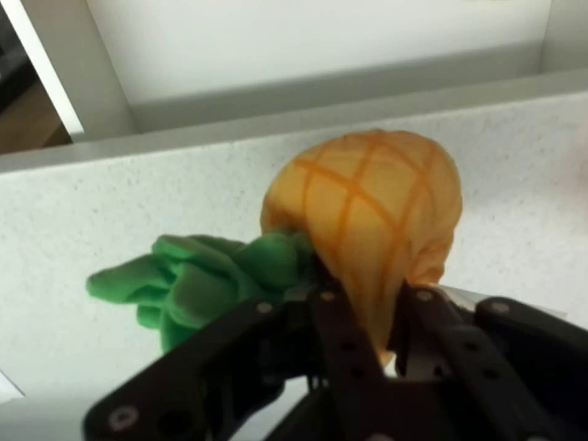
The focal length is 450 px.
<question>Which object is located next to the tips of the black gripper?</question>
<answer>A soft pineapple-shaped toy is located next to the tips of the black gripper.</answer>
<question>Distance of the pineapple plushie located at (x=373, y=190) from the lens (millimetres)? A rough figure will do.</question>
<answer>approximately 145 millimetres</answer>
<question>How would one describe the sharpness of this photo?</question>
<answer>Somewhat soft and blurred</answer>
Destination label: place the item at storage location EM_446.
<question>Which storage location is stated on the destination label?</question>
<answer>The stated storage location is EM_446.</answer>
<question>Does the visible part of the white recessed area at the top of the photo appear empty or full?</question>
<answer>The visible part of the white recessed area appears empty.</answer>
